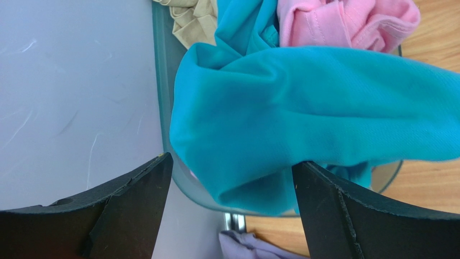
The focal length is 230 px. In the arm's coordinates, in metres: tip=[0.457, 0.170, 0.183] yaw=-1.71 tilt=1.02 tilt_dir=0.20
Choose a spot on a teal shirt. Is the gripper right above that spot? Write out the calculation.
Teal shirt: pixel (302, 113)
Going straight down, the gripper lands at: (232, 161)
Gap right in the picture ≈ 0.041 m
Gap up in the picture ≈ 0.031 m
Picture right, in the arm's axes = (cos(yaw), sin(yaw)) = (cos(-1.71), sin(-1.71)) = (-0.139, -0.990)
Picture up, in the arm's axes = (-sin(yaw), cos(yaw)) = (0.990, -0.139)
Move = gap right × picture right + gap up × picture up = 0.041 × (-0.139, -0.990) + 0.031 × (0.990, -0.139) = (0.025, -0.045) m
Goal = tip + move = (0.457, 0.170) + (0.025, -0.045) = (0.482, 0.125) m
Distance to move = √(0.025² + (-0.045)²) = 0.051 m
Lined up (within 0.02 m)? 0.051 ≥ 0.02, so no
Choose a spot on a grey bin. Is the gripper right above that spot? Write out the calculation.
Grey bin: pixel (162, 81)
Going straight down, the gripper lands at: (232, 161)
Gap right in the picture ≈ -0.147 m
Gap up in the picture ≈ 0.089 m
Picture right, in the arm's axes = (cos(yaw), sin(yaw)) = (cos(-1.71), sin(-1.71)) = (-0.139, -0.990)
Picture up, in the arm's axes = (-sin(yaw), cos(yaw)) = (0.990, -0.139)
Move = gap right × picture right + gap up × picture up = -0.147 × (-0.139, -0.990) + 0.089 × (0.990, -0.139) = (0.109, 0.133) m
Goal = tip + move = (0.457, 0.170) + (0.109, 0.133) = (0.566, 0.303) m
Distance to move = √(0.109² + 0.133²) = 0.172 m
Lined up (within 0.02 m)? 0.172 ≥ 0.02, so no
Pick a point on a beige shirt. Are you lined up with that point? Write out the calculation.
Beige shirt: pixel (192, 19)
Going straight down, the gripper lands at: (232, 161)
Gap right in the picture ≈ -0.120 m
Gap up in the picture ≈ 0.176 m
Picture right, in the arm's axes = (cos(yaw), sin(yaw)) = (cos(-1.71), sin(-1.71)) = (-0.139, -0.990)
Picture up, in the arm's axes = (-sin(yaw), cos(yaw)) = (0.990, -0.139)
Move = gap right × picture right + gap up × picture up = -0.120 × (-0.139, -0.990) + 0.176 × (0.990, -0.139) = (0.191, 0.094) m
Goal = tip + move = (0.457, 0.170) + (0.191, 0.094) = (0.648, 0.264) m
Distance to move = √(0.191² + 0.094²) = 0.213 m
Lined up (within 0.02 m)? 0.213 ≥ 0.02, so no
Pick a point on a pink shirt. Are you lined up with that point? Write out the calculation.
Pink shirt: pixel (345, 21)
Going straight down, the gripper lands at: (232, 161)
Gap right in the picture ≈ 0.066 m
Gap up in the picture ≈ 0.093 m
Picture right, in the arm's axes = (cos(yaw), sin(yaw)) = (cos(-1.71), sin(-1.71)) = (-0.139, -0.990)
Picture up, in the arm's axes = (-sin(yaw), cos(yaw)) = (0.990, -0.139)
Move = gap right × picture right + gap up × picture up = 0.066 × (-0.139, -0.990) + 0.093 × (0.990, -0.139) = (0.083, -0.078) m
Goal = tip + move = (0.457, 0.170) + (0.083, -0.078) = (0.540, 0.092) m
Distance to move = √(0.083² + (-0.078)²) = 0.114 m
Lined up (within 0.02 m)? 0.114 ≥ 0.02, so no
